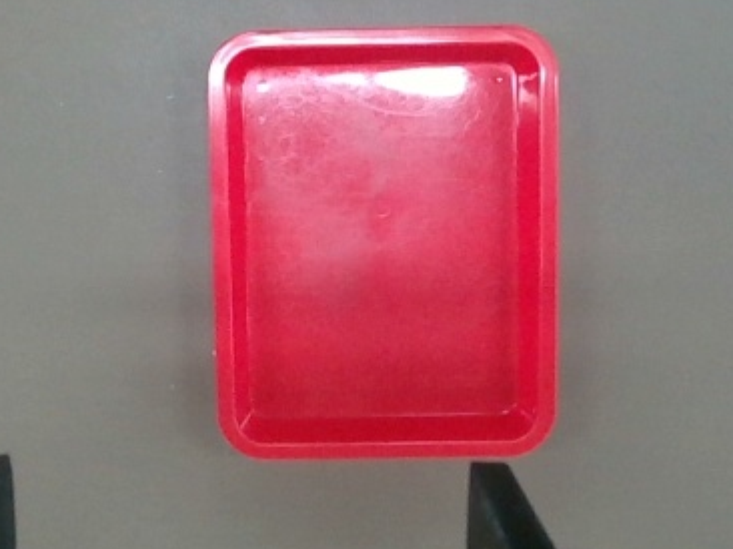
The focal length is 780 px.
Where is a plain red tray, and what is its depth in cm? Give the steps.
Position in the image: (385, 161)
Opposite edges: (381, 30), (387, 455)
Span in the image = sqrt((387 - 381)^2 + (455 - 30)^2) = 425 px
Real span: about 33.0 cm
Distance = focal length * real span / span in the image = 780 * 33.0 / 425 = 60.6 cm
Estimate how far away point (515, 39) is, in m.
0.583
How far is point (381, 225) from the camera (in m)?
0.624
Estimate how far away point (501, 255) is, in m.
0.623
